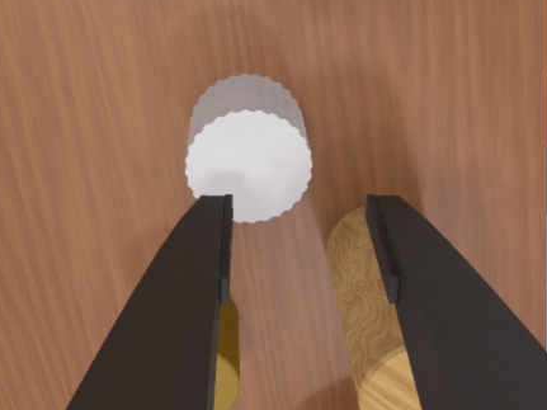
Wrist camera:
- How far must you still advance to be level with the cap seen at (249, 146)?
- Roughly 2.1 centimetres.
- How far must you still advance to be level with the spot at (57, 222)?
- Roughly 4.7 centimetres.
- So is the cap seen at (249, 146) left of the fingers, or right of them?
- Left, as far as I can tell.
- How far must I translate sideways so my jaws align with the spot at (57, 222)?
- Maybe 7.4 centimetres left.
